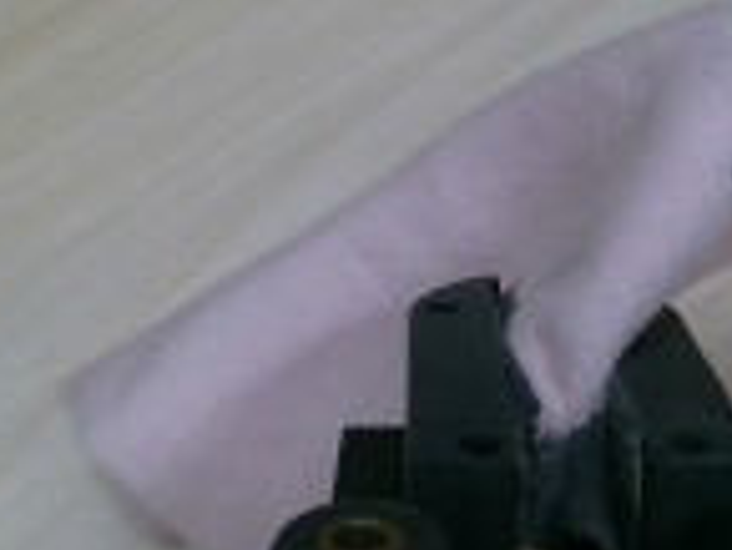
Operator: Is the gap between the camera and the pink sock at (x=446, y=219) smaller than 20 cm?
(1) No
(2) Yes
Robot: 2
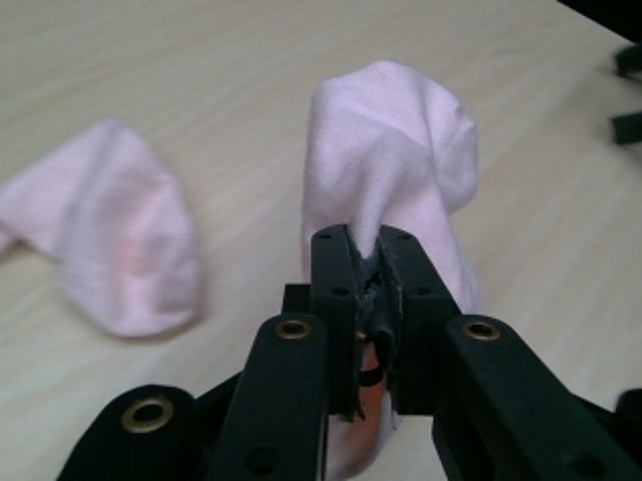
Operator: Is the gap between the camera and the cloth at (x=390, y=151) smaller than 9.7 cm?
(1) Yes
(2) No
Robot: 2
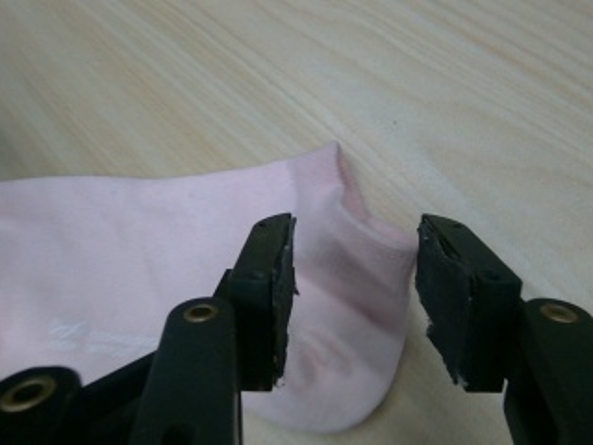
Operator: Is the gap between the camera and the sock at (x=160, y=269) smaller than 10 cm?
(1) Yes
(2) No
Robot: 2
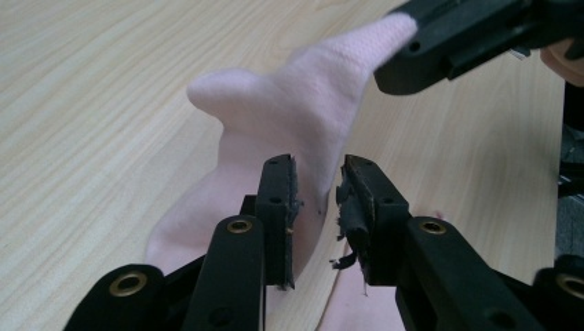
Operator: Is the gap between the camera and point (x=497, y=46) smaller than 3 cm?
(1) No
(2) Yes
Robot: 1
